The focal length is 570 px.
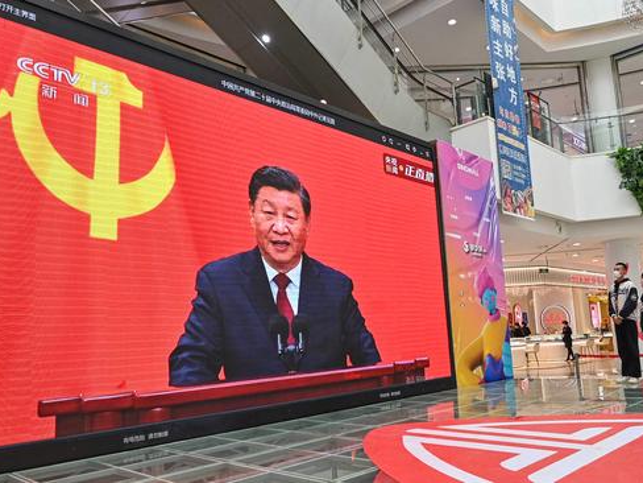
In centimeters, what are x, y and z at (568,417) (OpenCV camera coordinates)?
(178, 127, 401)

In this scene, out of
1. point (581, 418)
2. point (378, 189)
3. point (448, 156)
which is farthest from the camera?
point (448, 156)

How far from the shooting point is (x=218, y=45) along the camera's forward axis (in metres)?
10.2

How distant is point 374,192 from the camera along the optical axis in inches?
232

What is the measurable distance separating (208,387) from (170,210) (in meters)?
1.31

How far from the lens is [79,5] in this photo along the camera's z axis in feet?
25.8

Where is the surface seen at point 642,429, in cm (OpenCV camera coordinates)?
(197, 115, 339)

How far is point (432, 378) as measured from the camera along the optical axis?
6145mm

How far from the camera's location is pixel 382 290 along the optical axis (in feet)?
18.8

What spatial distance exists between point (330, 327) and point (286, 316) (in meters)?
0.50

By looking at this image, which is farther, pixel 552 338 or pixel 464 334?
pixel 552 338

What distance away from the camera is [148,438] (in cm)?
381

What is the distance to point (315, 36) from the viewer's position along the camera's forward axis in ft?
20.5

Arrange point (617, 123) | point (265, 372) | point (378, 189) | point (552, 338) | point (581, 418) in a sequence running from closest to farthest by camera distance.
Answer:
point (581, 418) < point (265, 372) < point (378, 189) < point (617, 123) < point (552, 338)

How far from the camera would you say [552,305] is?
19.2m

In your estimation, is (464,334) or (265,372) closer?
(265,372)

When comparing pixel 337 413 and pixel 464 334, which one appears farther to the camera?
pixel 464 334

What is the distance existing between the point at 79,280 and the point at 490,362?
5.13 metres

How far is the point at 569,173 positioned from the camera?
10339 mm

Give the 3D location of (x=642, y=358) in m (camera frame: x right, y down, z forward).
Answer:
(6.08, 2.21, 10.47)

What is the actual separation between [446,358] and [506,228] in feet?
12.3

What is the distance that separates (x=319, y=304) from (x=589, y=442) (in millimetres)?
2588

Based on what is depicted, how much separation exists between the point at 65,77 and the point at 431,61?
9.88 m
